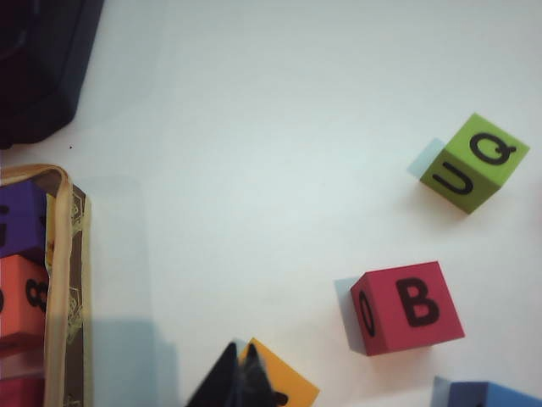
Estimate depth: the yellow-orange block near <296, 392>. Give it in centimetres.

22.0 cm, roughly.

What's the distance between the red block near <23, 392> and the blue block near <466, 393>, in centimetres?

Approximately 26.5 cm.

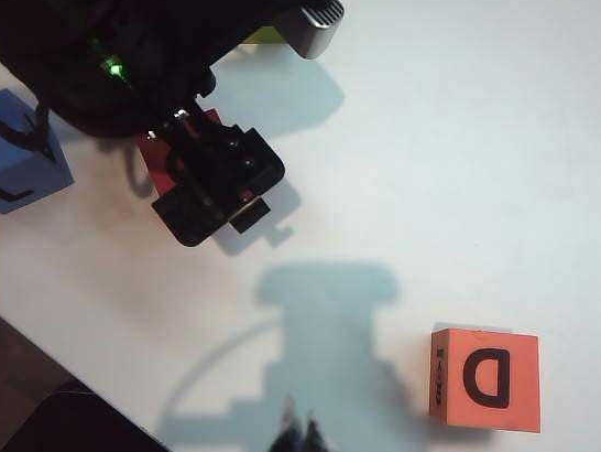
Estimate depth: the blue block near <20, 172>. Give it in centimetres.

30.5 cm, roughly.

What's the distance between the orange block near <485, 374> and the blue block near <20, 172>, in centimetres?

Approximately 29.8 cm.

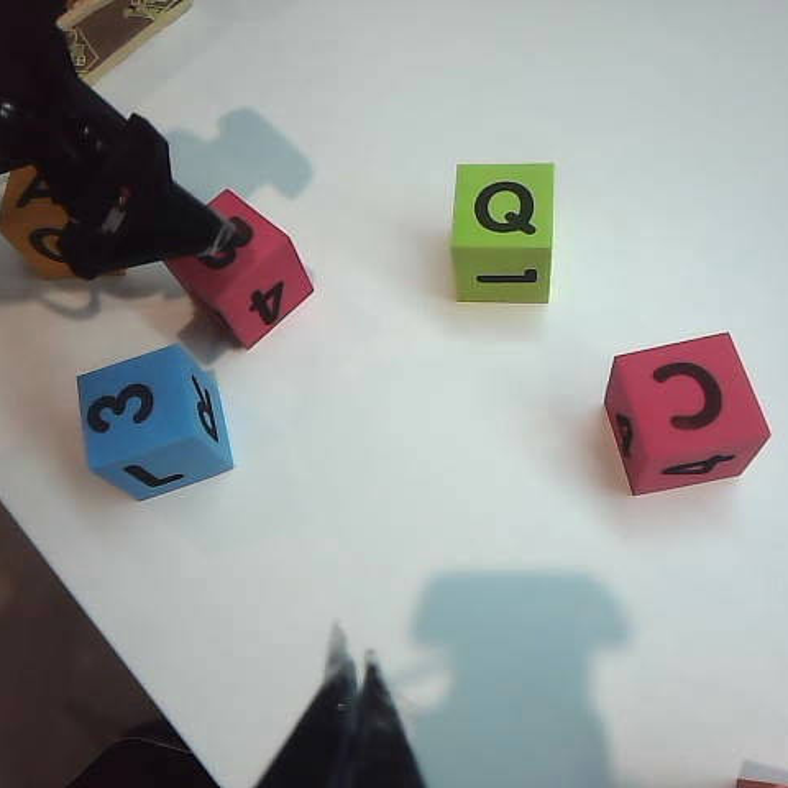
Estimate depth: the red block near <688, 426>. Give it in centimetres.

31.1 cm, roughly.

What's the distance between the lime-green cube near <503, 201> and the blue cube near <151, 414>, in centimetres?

Approximately 19.7 cm.

